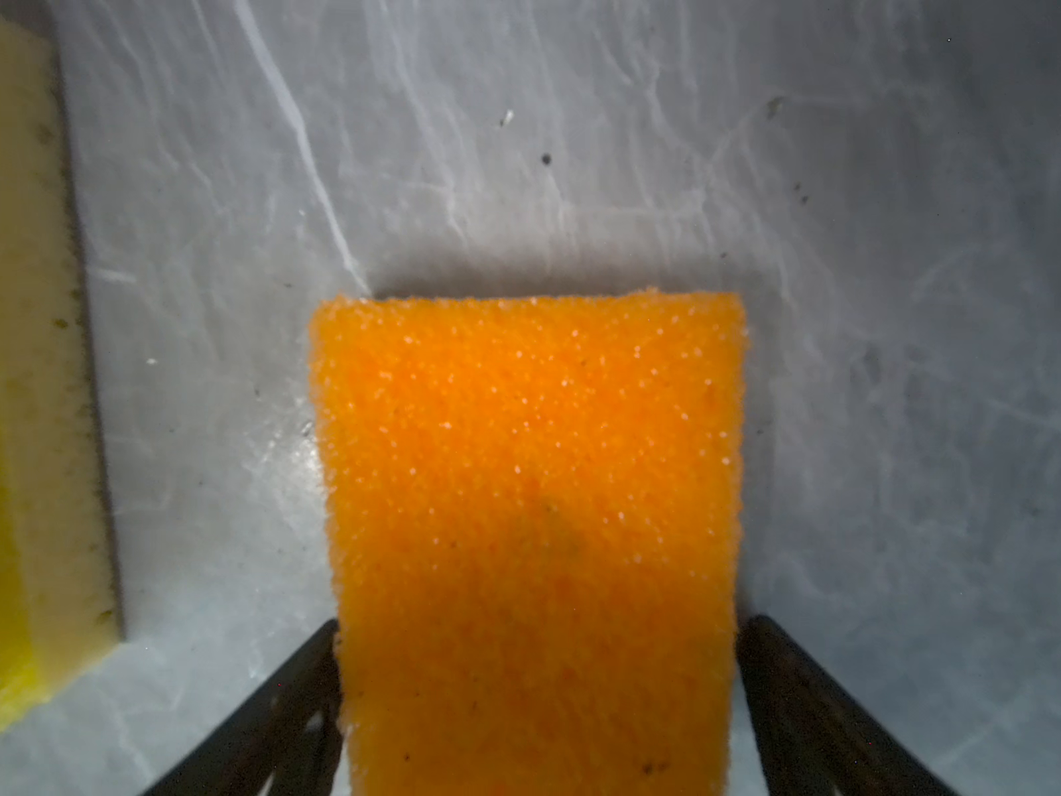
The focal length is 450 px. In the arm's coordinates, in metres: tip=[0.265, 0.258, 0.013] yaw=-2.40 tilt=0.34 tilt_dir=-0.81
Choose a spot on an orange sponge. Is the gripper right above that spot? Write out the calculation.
Orange sponge: pixel (531, 429)
Where the gripper would land: (559, 633)
Gap right in the picture ≈ -0.005 m
Gap up in the picture ≈ 0.048 m
Picture right, in the arm's axes = (cos(yaw), sin(yaw)) = (cos(-2.40), sin(-2.40)) = (-0.737, -0.675)
Picture up, in the arm's axes = (-sin(yaw), cos(yaw)) = (0.675, -0.737)
Move = gap right × picture right + gap up × picture up = -0.005 × (-0.737, -0.675) + 0.048 × (0.675, -0.737) = (0.036, -0.032) m
Target = tip + move = (0.265, 0.258) + (0.036, -0.032) = (0.301, 0.226) m
Length of the move = √(0.036² + (-0.032)²) = 0.048 m
Lined up (within 0.02 m)? 0.048 ≥ 0.02, so no
